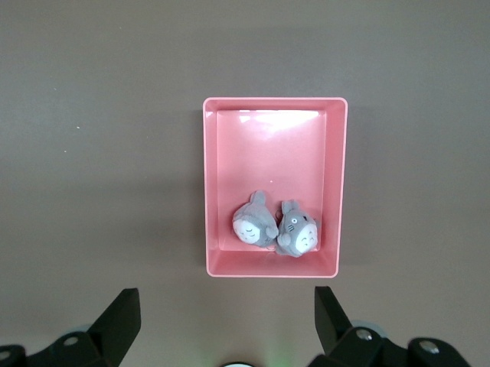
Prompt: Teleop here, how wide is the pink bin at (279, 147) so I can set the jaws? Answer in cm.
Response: 24.5 centimeters.

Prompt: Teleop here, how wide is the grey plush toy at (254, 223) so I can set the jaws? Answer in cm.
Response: 7.7 centimeters.

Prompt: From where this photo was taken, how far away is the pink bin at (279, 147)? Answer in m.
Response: 0.600 meters.

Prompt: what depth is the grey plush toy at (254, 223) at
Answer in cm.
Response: 55.2 centimeters.

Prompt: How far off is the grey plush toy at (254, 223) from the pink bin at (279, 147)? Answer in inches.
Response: 6.5 inches.

